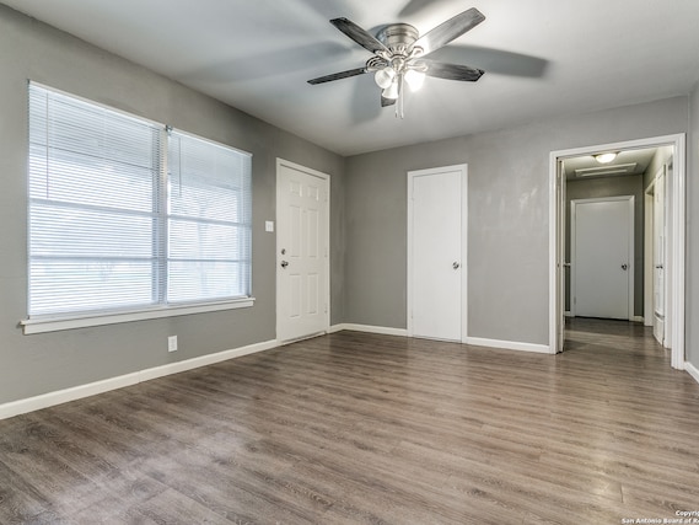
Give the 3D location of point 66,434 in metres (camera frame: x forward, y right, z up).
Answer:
(2.09, -1.58, -0.96)

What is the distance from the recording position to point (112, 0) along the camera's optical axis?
225 cm

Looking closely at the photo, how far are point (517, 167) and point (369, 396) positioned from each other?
10.3ft

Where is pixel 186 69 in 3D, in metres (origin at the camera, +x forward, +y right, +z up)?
(3.08, -1.33, 1.57)

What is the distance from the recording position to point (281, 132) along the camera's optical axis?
4.52m

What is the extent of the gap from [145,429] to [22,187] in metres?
1.71

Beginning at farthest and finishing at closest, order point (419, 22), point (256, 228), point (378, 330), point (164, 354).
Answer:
point (378, 330), point (256, 228), point (164, 354), point (419, 22)

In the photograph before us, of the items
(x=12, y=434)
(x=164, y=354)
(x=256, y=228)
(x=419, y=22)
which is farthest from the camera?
(x=256, y=228)

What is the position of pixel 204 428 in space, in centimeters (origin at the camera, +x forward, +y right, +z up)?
(223, -85, -97)

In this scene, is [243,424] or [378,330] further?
[378,330]

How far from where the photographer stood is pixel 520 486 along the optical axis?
5.55 ft

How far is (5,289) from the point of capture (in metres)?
2.29

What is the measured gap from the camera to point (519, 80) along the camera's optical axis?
331 cm

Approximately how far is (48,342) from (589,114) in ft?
16.8

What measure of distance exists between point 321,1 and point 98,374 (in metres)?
2.92

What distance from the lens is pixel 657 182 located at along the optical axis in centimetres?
512

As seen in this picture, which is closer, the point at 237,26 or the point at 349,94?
the point at 237,26

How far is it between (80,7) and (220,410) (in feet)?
8.78

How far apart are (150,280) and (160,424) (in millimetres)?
1295

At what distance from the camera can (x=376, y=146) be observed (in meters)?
5.21

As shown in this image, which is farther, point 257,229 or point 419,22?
point 257,229

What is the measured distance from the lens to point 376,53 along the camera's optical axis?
253cm

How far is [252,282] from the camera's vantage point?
410cm
